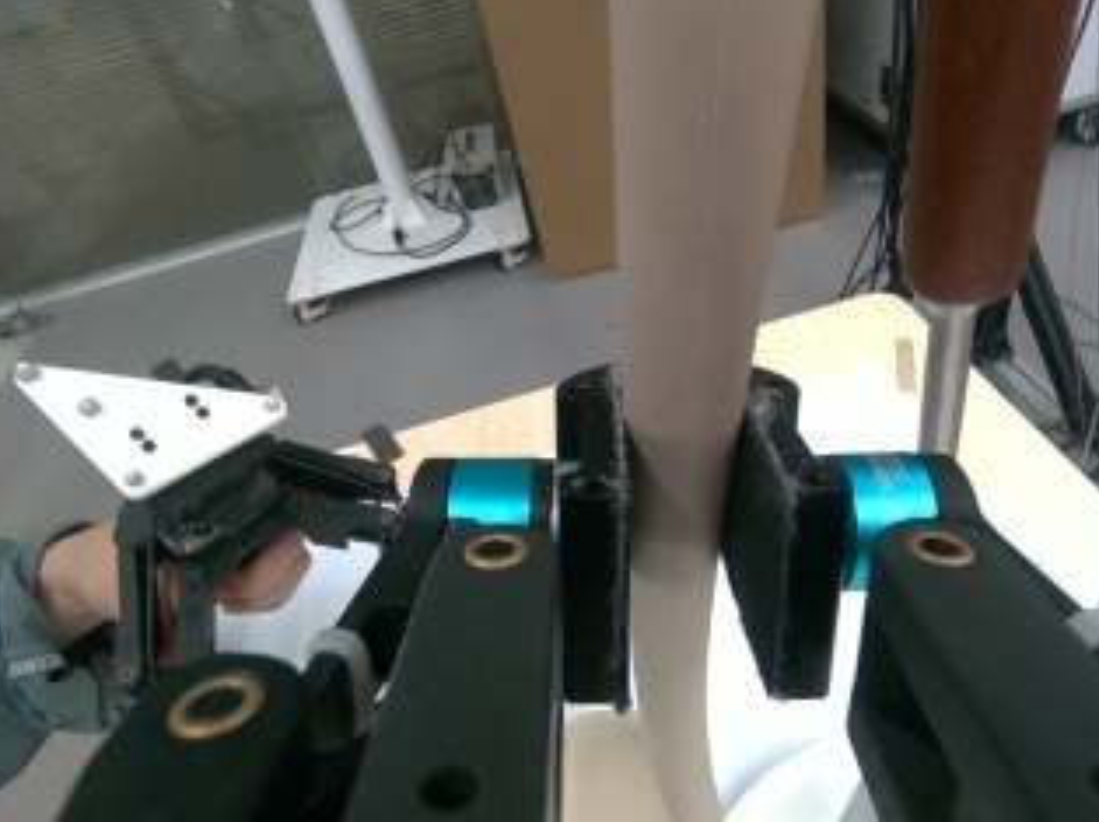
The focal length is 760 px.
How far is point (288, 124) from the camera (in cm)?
235.3
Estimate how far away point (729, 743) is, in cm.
37.1
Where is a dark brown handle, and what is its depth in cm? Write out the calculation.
Location: (978, 131)
Edge pixels: (913, 135), (1052, 146)
Size in pixels = √((1052 − 913)² + (146 − 135)²) = 139 px
Actual size ≈ 1.8 cm
Depth = focal length × actual size ÷ size in pixels = 760 × 1.8 ÷ 139 = 9.8 cm
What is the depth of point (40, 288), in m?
2.521
